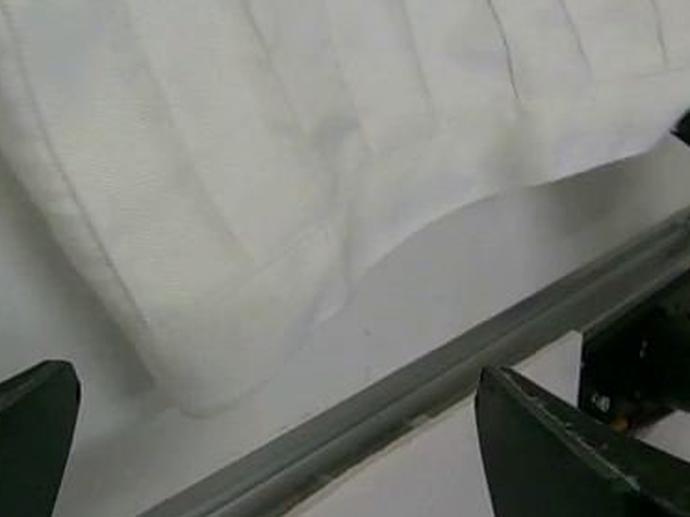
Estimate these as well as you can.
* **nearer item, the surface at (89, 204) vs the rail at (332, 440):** the surface at (89, 204)
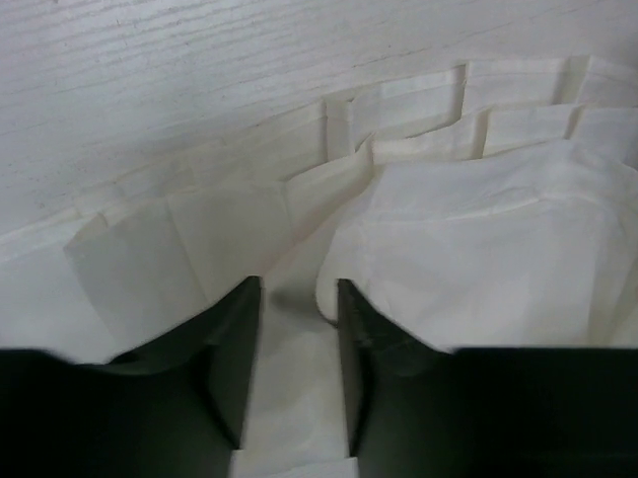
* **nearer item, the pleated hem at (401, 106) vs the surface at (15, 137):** the surface at (15, 137)
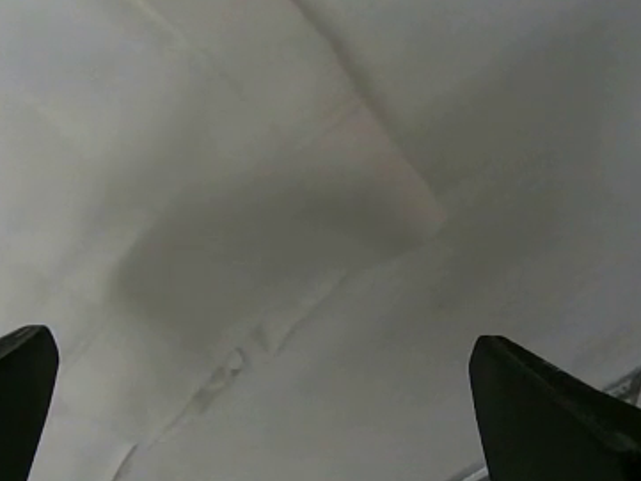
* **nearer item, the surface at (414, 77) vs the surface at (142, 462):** the surface at (414, 77)
